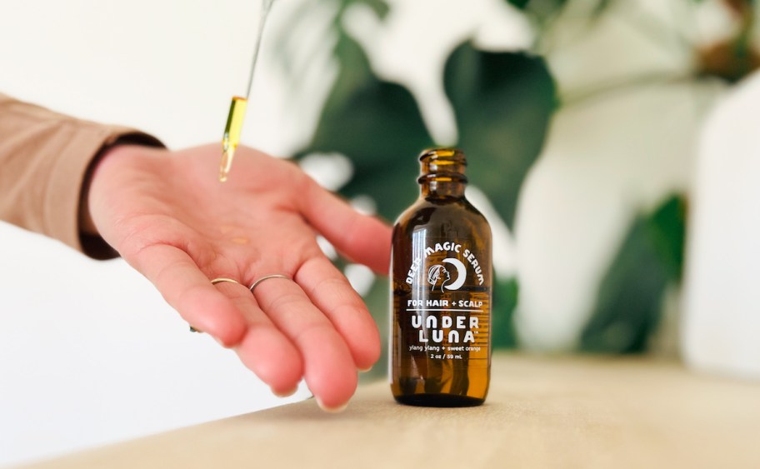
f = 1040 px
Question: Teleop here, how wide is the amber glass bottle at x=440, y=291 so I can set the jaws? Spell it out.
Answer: thirty-six millimetres

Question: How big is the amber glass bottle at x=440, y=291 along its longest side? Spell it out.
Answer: ninety-four millimetres

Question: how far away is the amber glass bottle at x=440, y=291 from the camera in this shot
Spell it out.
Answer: three hundred seventy-six millimetres

